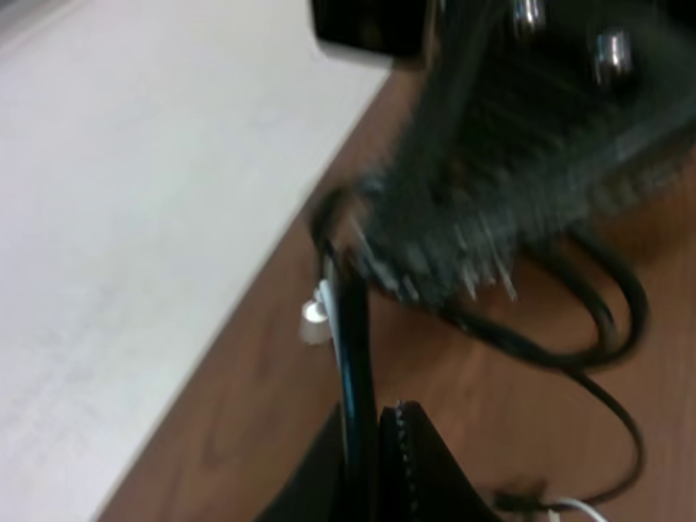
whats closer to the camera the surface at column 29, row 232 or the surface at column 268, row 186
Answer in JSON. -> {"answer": "surface at column 29, row 232"}
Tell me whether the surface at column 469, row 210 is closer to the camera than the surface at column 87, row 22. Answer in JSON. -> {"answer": true}
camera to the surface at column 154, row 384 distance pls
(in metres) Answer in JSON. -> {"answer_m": 0.548}
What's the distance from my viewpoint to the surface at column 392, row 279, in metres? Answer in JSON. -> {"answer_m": 0.092}
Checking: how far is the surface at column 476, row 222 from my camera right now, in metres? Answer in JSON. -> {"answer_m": 0.091}
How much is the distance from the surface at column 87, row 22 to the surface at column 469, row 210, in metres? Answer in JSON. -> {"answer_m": 0.519}
